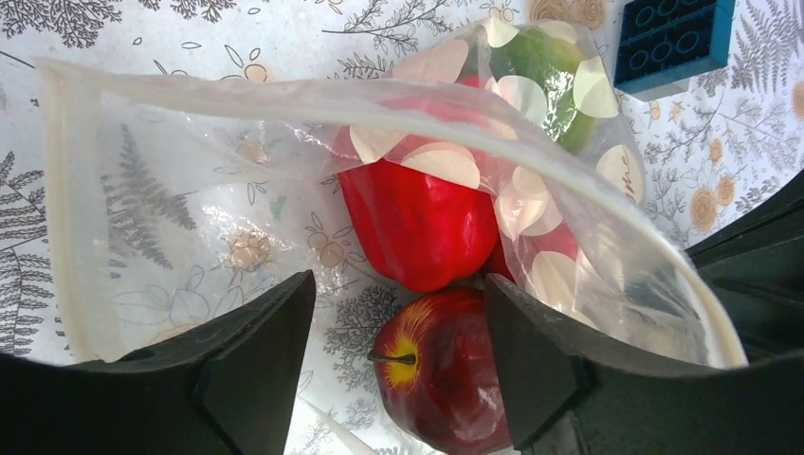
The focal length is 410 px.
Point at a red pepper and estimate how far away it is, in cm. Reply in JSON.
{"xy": [423, 218], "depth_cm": 15.6}
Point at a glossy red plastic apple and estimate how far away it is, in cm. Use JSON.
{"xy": [430, 355], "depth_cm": 15.4}
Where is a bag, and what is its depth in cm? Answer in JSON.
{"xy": [196, 209], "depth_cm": 17.6}
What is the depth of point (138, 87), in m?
0.165
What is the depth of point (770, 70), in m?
0.401
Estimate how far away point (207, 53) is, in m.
0.177
